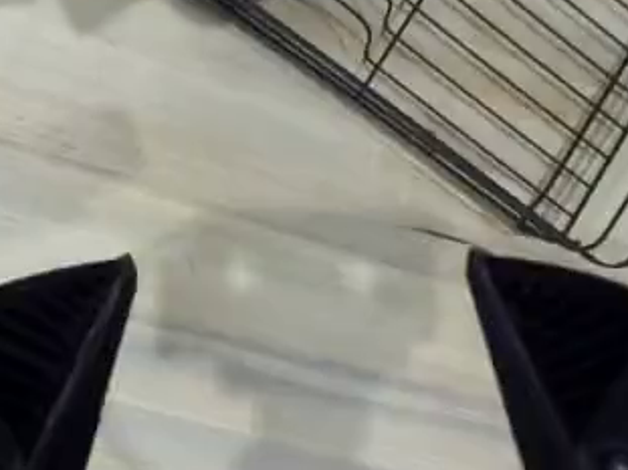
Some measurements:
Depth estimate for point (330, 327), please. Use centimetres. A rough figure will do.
54 centimetres
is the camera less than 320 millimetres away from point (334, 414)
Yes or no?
no
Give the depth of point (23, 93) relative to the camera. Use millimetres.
494 millimetres
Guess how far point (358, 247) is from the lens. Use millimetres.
546 millimetres
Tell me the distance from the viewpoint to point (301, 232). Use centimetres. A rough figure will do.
54 centimetres
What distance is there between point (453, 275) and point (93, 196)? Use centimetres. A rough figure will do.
27 centimetres
